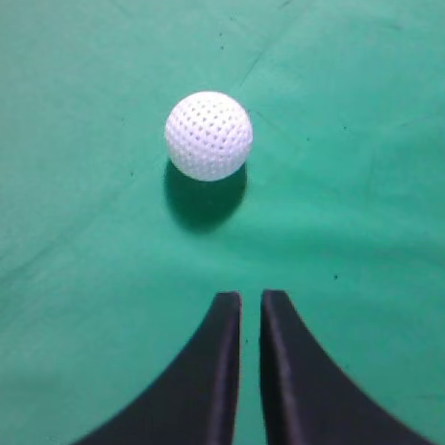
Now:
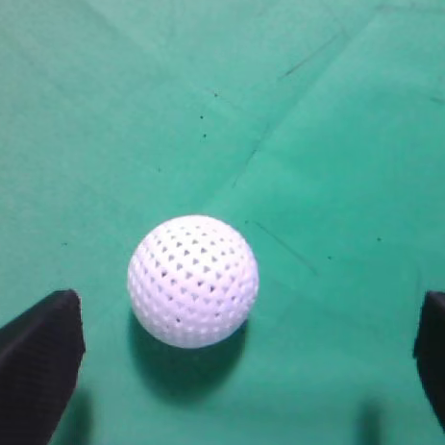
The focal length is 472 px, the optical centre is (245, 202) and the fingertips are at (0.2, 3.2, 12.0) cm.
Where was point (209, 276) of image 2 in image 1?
[218, 126]
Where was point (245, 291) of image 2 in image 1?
[242, 137]
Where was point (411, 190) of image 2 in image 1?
[372, 93]
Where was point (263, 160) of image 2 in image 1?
[264, 66]
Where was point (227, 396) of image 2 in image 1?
[229, 229]
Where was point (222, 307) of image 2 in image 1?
[225, 144]
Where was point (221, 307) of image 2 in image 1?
[224, 144]
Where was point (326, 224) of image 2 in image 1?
[307, 115]
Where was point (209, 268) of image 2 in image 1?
[217, 121]
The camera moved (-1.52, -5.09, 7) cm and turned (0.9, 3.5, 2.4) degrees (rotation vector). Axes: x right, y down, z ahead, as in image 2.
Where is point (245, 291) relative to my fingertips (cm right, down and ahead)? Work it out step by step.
Match in image 1: (242, 137)
Lens distortion: small
Without the rotation = (242, 137) rotated by (-0.9, -3.5, -2.4) degrees = (211, 145)
Shift in y = 145 − 291 = -146 px
Pixels from centre = 145 − 202 = -57 px
Depth = (focal length × move down − pixels from centre × move ahead) / shift = (472 × (-5.09) − (-57) × 7) / (-146) = (-2402.48 − (-399)) / (-146) = -2003.48 / (-146) = 13.7 cm
Right of the camera = (x − centre x) × depth / focal length = (245 − 245) × 13.7 / 472 = 0.0 cm
Down from the camera = (y − centre y) × depth / focal length = (291 − 202) × 13.7 / 472 = 2.6 cm
From the fingertips = (right, down, depth) − fingertips = (0.0, 2.6, 13.7) − (0.2, 3.2, 12.0) = (-0.2, -0.6, 1.7) cm
Between the fingers? no
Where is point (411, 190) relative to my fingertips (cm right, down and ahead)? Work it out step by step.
Match in image 1: (372, 93)
Lens distortion: small
Without the rotation = (372, 93) rotated by (-0.9, -3.5, -2.4) degrees = (337, 98)
Shift in y = 98 − 190 = -92 px
Pixels from centre = 98 − 202 = -104 px
Depth = (focal length × move down − pixels from centre × move ahead) / shift = (472 × (-5.09) − (-104) × 7) / (-92) = (-2402.48 − (-728)) / (-92) = -1674.48 / (-92) = 18.2 cm
Right of the camera = (x − centre x) × depth / focal length = (411 − 245) × 18.2 / 472 = 6.4 cm
Down from the camera = (y − centre y) × depth / focal length = (190 − 202) × 18.2 / 472 = -0.5 cm
From the fingertips = (right, down, depth) − fingertips = (6.4, -0.5, 18.2) − (0.2, 3.2, 12.0) = (6.2, -3.7, 6.2) cm
Between the fingers? no
